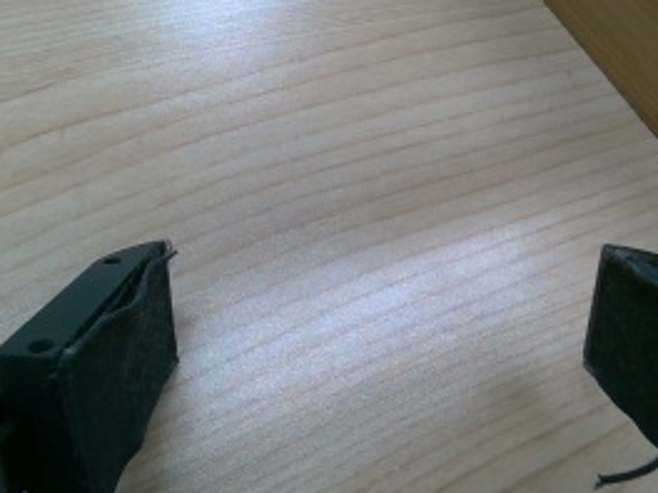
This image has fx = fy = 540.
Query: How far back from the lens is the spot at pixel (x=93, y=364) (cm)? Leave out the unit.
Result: 6.5
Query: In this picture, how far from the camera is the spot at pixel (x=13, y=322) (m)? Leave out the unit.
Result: 0.103
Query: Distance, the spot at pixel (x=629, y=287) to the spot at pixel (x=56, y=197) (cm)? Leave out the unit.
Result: 11.2
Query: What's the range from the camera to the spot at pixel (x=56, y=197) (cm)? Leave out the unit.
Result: 11.7
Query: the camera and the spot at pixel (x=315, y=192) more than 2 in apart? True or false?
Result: true
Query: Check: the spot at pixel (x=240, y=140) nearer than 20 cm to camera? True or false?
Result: true
